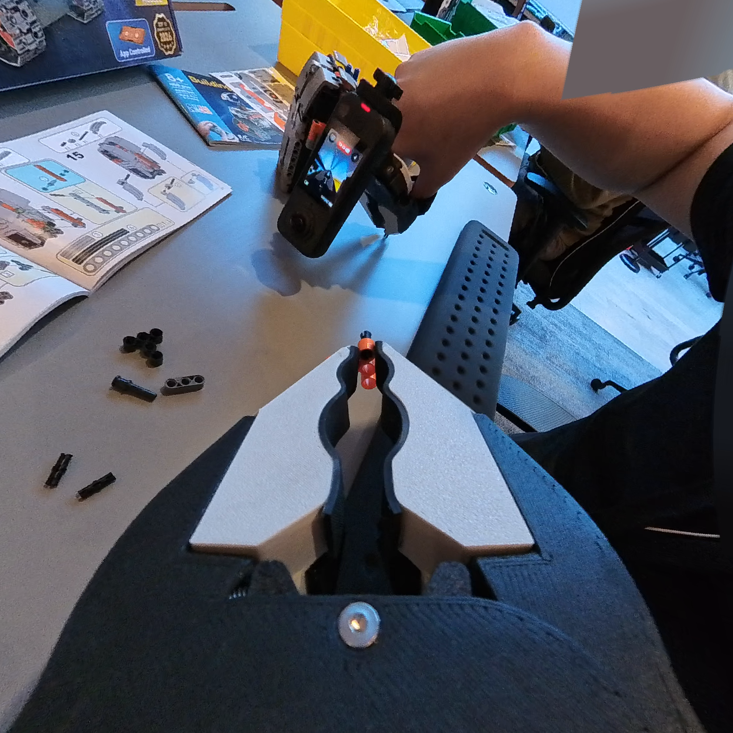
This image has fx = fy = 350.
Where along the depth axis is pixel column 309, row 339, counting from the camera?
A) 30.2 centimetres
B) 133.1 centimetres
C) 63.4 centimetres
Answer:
A
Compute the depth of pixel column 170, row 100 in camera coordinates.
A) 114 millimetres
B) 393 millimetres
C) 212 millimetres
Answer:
B
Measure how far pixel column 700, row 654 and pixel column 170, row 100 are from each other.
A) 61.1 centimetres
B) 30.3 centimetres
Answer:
A
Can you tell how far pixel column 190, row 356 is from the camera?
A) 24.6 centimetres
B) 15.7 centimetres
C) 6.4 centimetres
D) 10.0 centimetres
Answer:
A
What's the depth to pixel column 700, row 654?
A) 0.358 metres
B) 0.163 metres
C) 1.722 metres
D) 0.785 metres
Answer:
B
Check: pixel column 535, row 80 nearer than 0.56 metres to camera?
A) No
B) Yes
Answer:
B
